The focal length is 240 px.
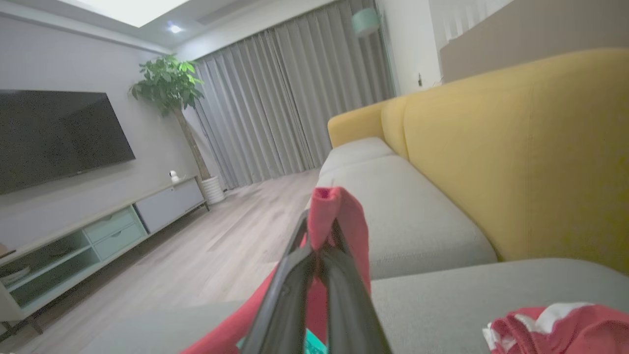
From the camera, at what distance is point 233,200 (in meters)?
3.404

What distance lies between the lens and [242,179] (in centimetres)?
418.1

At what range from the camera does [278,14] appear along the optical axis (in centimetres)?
327.4

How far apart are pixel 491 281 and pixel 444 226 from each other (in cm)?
24.2

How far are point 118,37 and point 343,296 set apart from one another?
407.9cm

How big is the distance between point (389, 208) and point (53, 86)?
9.930 ft

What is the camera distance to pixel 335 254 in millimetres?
78

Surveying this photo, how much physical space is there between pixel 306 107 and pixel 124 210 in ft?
8.597

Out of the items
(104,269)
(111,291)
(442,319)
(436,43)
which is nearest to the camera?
(442,319)

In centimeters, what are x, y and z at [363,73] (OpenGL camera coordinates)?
(68.3, 170.9, -336.0)

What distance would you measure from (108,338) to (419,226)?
2.666 ft

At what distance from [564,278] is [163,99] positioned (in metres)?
3.761

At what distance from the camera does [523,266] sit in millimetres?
415

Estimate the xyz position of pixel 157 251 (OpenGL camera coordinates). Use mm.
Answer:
(-1466, -518, -2228)

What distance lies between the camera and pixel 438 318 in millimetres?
345

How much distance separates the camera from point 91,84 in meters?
2.367

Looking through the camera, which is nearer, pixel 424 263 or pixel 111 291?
pixel 424 263

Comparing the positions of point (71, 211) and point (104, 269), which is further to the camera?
point (104, 269)

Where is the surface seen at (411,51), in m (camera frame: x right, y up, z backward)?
(0.838, 1.254, -2.070)

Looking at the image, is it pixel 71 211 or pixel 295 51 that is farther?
pixel 295 51

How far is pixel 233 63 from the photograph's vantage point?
11.784ft

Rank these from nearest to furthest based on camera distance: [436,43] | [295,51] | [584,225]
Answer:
1. [584,225]
2. [436,43]
3. [295,51]

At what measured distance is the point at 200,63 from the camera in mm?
3671
